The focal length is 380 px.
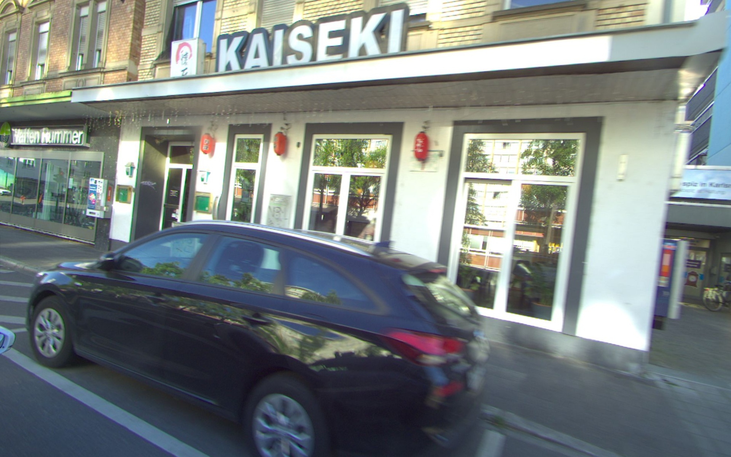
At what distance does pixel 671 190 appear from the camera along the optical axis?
501cm

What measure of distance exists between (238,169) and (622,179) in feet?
23.8

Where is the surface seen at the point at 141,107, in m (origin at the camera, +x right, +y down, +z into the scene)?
(-5.40, -3.02, 9.00)

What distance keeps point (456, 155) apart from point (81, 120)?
11498mm

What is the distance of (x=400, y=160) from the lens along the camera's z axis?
670cm

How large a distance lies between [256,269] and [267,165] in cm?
591

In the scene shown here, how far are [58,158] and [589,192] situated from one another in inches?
574

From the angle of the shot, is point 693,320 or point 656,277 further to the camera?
point 693,320

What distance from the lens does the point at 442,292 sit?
2630mm

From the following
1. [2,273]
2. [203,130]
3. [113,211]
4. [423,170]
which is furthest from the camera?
[113,211]

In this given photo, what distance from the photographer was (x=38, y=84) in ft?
42.2

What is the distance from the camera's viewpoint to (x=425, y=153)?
6.36m

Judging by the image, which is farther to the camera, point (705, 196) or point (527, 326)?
point (705, 196)

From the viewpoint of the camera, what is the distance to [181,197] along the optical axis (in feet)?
33.6

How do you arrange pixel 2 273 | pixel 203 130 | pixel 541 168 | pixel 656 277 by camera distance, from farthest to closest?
1. pixel 541 168
2. pixel 203 130
3. pixel 2 273
4. pixel 656 277

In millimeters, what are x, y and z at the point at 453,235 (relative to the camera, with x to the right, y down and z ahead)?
(1434, -49, 6248)

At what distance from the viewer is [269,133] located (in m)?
8.07

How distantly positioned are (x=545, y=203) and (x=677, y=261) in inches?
215

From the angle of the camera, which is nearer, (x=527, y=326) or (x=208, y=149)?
(x=527, y=326)

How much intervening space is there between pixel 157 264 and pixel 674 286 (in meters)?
6.14

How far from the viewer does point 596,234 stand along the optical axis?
532cm

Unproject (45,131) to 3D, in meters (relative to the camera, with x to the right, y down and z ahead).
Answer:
(-10.27, -3.28, 11.98)

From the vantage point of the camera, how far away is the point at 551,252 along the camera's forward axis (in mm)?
10060
